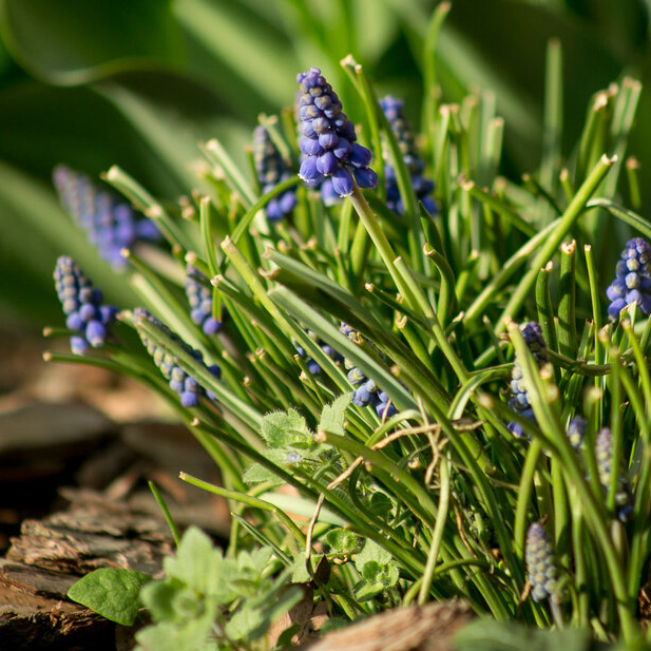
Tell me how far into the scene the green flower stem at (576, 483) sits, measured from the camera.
Estimated at 0.238m.
